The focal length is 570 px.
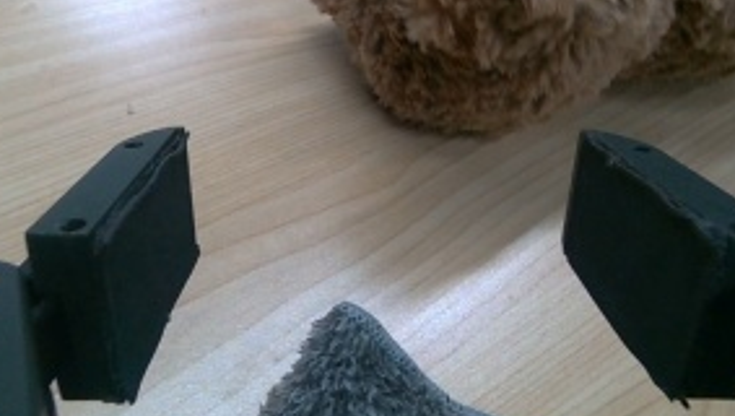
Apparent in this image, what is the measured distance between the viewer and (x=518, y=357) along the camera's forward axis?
196 mm

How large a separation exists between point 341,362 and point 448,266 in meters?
0.073

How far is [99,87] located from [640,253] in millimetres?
228

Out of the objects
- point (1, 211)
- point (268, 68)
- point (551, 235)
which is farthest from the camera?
point (268, 68)

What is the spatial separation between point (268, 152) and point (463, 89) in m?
0.084

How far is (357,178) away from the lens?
9.15 inches

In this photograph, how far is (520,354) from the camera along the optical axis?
0.197 meters

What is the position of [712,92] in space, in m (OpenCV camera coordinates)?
(0.187, -0.063, 0.308)

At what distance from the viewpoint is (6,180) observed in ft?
0.673

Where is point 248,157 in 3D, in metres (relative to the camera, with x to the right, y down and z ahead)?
(-0.049, -0.021, 0.230)

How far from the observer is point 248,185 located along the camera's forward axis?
0.726ft

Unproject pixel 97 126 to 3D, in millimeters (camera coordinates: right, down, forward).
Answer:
(-112, -34, 227)

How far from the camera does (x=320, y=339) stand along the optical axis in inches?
6.22

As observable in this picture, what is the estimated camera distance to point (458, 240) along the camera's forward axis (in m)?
0.221

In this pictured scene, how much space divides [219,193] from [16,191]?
0.243 feet

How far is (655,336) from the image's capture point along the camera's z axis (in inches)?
3.41

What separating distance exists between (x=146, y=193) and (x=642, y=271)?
0.076 metres

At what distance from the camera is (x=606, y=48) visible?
0.216 m

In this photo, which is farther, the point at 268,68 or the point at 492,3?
the point at 268,68

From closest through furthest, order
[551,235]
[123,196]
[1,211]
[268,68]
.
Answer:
[123,196], [1,211], [551,235], [268,68]

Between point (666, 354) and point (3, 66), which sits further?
point (3, 66)

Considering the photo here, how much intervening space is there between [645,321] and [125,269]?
0.077m
